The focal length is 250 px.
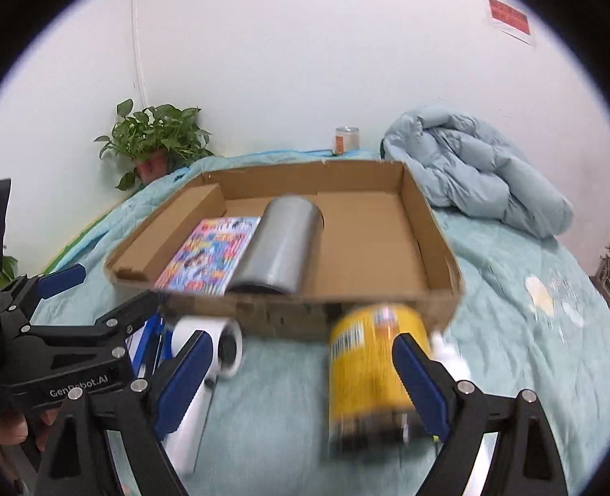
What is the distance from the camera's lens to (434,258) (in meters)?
0.266

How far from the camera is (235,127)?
89.2cm

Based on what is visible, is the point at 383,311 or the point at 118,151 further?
the point at 118,151

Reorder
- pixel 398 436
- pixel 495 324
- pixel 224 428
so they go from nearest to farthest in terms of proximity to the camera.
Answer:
pixel 398 436 < pixel 224 428 < pixel 495 324

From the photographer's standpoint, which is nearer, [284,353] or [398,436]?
[398,436]

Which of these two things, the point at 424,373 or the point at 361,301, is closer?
the point at 424,373

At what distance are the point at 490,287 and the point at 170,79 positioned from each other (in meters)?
1.225

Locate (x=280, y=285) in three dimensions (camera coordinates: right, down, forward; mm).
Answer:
(-22, 33, 218)

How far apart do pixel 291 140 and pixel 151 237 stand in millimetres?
719

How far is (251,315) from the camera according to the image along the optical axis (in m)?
0.232

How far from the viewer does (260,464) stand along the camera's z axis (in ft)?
0.475

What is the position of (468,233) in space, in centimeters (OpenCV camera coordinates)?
(28.7, -2.9, 37.2)

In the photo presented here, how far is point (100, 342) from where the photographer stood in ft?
0.317

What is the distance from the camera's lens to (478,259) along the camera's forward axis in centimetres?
29.2

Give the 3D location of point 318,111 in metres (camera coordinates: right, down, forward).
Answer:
(0.050, -0.508, 0.827)

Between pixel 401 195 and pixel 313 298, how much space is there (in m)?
0.349

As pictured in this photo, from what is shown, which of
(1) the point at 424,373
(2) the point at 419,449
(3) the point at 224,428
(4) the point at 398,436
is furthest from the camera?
(3) the point at 224,428

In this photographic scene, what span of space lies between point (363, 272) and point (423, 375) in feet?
0.803

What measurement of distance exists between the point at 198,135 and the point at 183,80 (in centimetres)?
26.6

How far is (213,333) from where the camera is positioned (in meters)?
0.208

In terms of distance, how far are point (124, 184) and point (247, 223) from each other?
83.2 cm

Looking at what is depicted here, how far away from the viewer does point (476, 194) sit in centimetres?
38.4

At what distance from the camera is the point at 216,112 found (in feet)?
2.810
